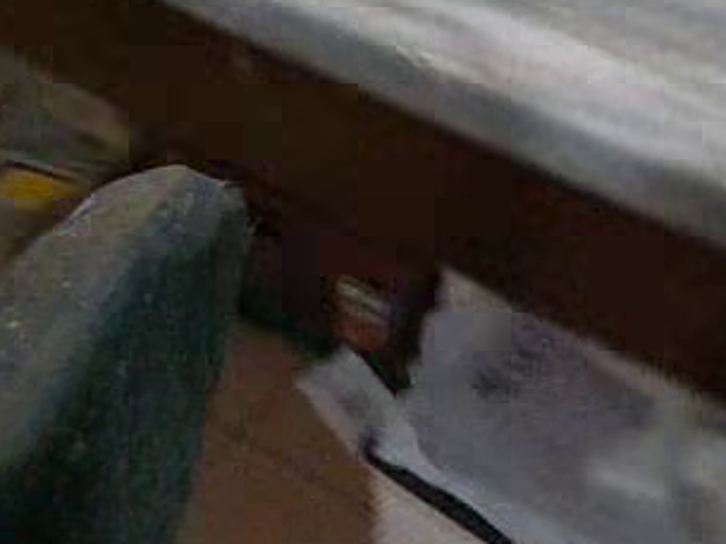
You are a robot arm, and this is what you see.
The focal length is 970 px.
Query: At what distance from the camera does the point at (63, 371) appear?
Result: Roughly 2.7 inches from the viewpoint.
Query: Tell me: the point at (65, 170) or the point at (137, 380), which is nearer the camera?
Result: Going with the point at (137, 380).
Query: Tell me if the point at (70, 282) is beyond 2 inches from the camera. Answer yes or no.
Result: yes
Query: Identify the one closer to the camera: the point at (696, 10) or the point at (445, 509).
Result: The point at (696, 10), it seems.
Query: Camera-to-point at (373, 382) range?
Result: Estimated at 42.5 inches.
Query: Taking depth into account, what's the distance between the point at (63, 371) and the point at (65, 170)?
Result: The distance is about 39.8 inches.
